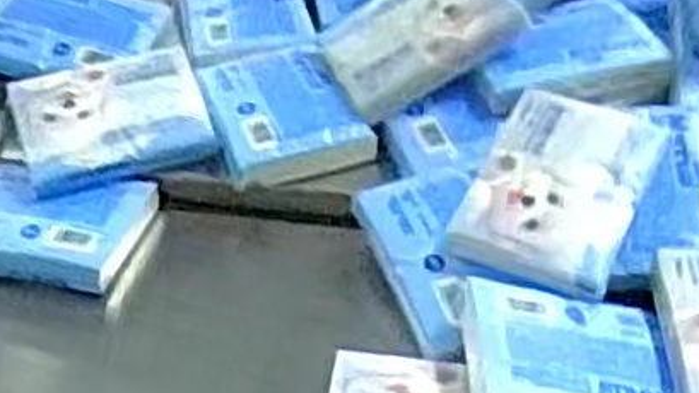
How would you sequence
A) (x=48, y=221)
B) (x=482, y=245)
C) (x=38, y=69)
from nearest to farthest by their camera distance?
(x=482, y=245), (x=48, y=221), (x=38, y=69)

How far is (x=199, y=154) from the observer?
0.699m

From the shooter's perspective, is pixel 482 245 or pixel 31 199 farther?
pixel 31 199

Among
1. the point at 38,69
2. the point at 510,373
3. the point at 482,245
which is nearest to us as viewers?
the point at 510,373

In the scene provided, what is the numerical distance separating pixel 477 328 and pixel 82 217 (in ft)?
0.821

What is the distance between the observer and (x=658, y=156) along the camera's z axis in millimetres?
630

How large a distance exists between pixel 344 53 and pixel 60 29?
0.197 m

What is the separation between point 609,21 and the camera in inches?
29.03

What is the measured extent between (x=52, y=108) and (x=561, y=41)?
318 millimetres

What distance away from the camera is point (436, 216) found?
2.065ft

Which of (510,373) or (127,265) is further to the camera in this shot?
(127,265)

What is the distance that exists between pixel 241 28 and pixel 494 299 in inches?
12.26

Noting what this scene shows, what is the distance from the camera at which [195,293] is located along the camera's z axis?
2.165ft

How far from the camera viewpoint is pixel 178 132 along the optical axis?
0.693 meters

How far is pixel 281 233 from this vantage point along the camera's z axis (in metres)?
0.696

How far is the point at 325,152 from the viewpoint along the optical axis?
68.0 cm

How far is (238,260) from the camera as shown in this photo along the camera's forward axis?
0.679m

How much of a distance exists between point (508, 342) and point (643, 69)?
0.236 meters

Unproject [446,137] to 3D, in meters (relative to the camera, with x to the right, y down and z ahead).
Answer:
(0.057, -0.035, 0.674)

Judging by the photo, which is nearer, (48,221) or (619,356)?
(619,356)

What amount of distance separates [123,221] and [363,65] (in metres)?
0.174

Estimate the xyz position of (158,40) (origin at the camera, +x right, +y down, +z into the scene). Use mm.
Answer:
(-129, -105, 764)

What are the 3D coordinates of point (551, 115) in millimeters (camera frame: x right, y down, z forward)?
(111, -45, 639)
